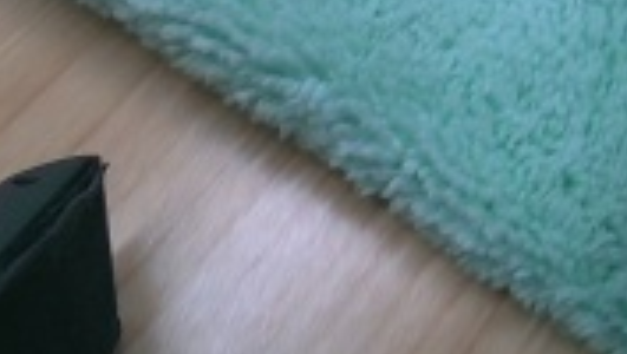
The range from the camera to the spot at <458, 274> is 10.5 cm.
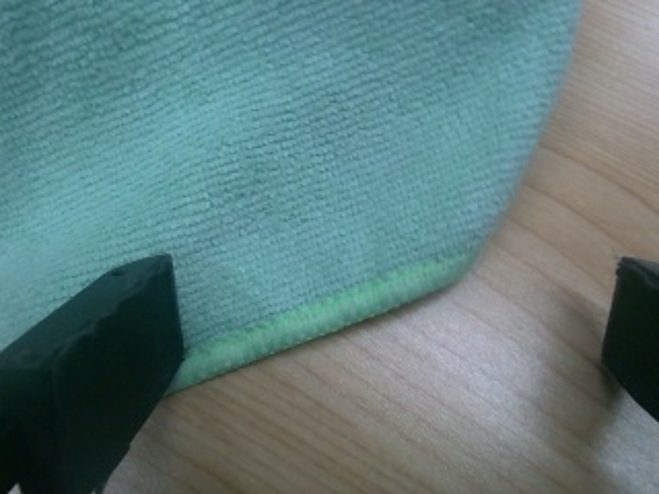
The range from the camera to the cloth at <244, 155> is 9.5 cm.
